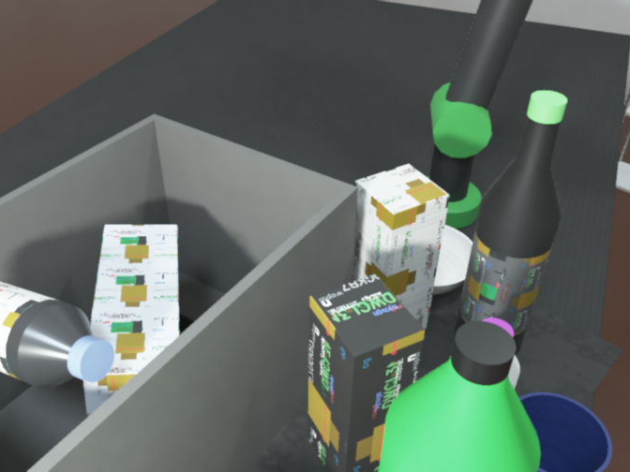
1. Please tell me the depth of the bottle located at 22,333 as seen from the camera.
Roughly 44.2 cm.
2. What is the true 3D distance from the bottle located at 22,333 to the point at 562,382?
Roughly 54.4 cm.
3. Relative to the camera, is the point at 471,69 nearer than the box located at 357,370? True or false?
False.
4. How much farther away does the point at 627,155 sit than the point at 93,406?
Roughly 192.6 cm.
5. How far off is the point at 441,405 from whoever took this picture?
Roughly 34.5 cm.
